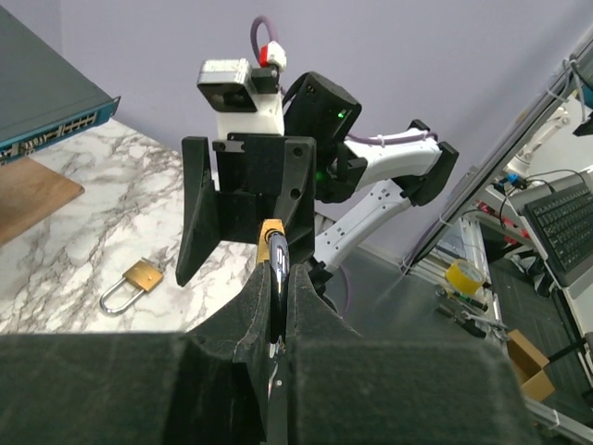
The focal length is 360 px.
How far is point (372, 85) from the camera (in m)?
0.763
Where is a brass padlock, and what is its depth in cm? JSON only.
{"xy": [143, 275], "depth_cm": 66.5}
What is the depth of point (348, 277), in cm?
88.2
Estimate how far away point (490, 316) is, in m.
0.956
